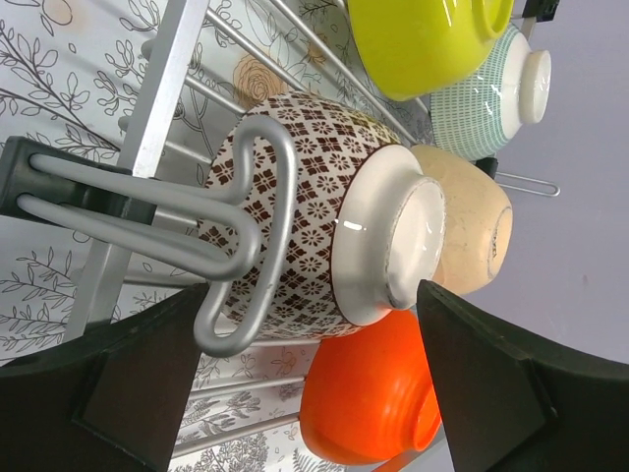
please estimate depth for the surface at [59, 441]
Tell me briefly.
About 66mm.
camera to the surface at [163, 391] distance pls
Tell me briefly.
That's 108mm.
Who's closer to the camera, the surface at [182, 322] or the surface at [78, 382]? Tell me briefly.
That would be the surface at [78, 382].
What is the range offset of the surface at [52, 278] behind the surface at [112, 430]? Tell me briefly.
The surface at [52, 278] is farther by 68mm.
